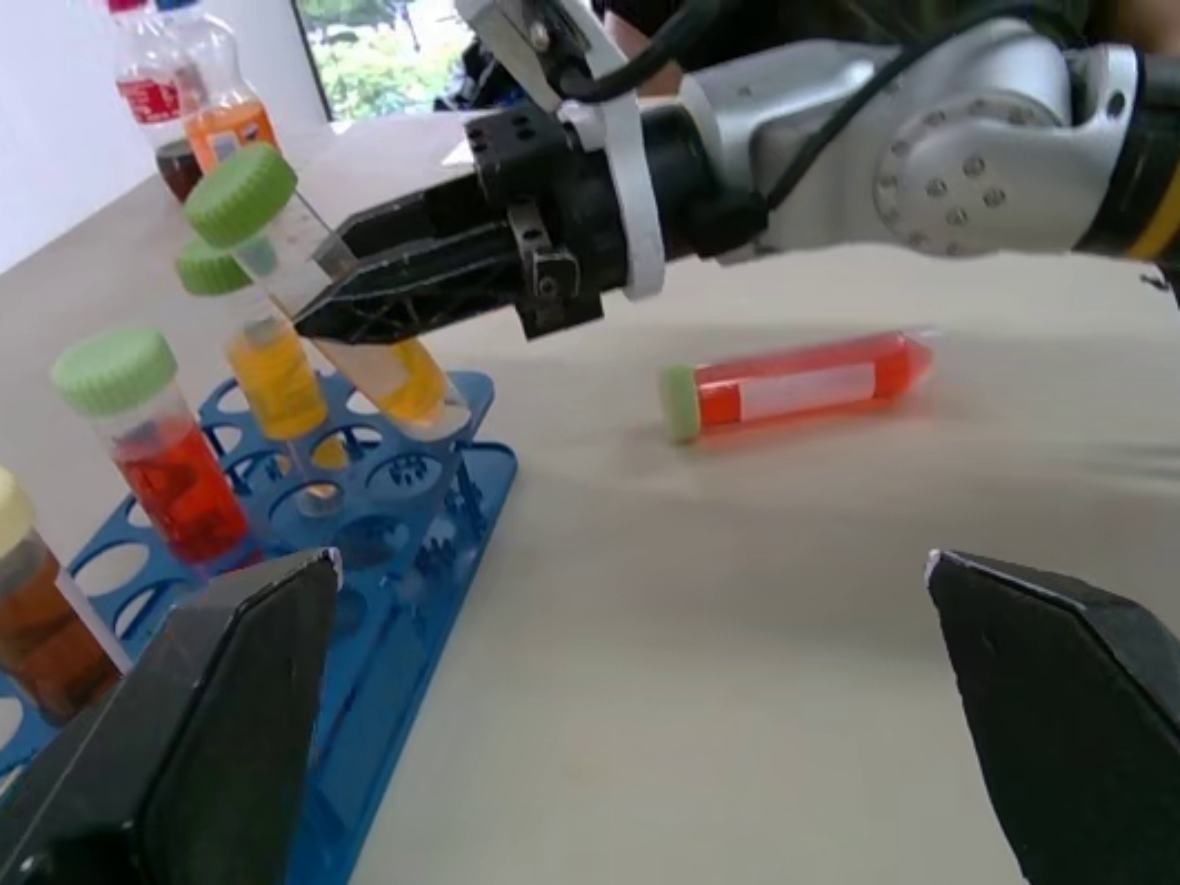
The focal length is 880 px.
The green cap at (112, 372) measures three centimetres across.
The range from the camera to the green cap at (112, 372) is twenty-five centimetres.
